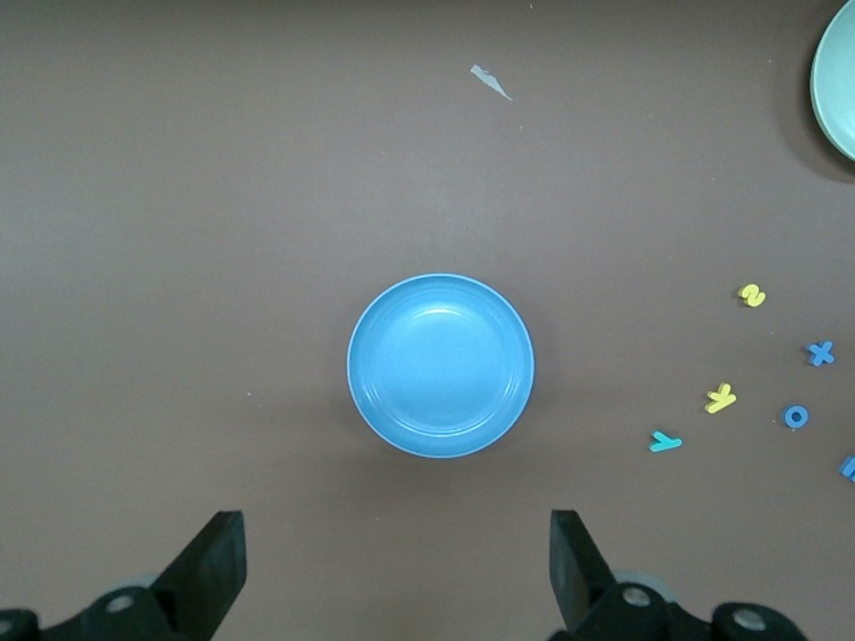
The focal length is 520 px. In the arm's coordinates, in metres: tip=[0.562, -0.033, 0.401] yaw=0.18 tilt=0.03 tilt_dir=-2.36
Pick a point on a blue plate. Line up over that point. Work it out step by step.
Blue plate: pixel (441, 366)
Going straight down, the gripper lands at: (433, 344)
Error right in the image: about 0.009 m
Error up in the image: about -0.025 m
Image right, in the arm's axes = (cos(yaw), sin(yaw)) = (cos(0.18), sin(0.18)) = (0.984, 0.179)
Image up, in the arm's axes = (-sin(yaw), cos(yaw)) = (-0.179, 0.984)
Move = error right * image right + error up * image up = 0.009 * (0.984, 0.179) + (-0.025) * (-0.179, 0.984) = (0.013, -0.023) m
Goal = tip + move = (0.562, -0.033) + (0.013, -0.023) = (0.575, -0.056) m
Distance to move = sqrt(0.013^2 + (-0.023)^2) = 0.026 m
Lined up already (within 0.02 m)? 0.026 >= 0.02, so no
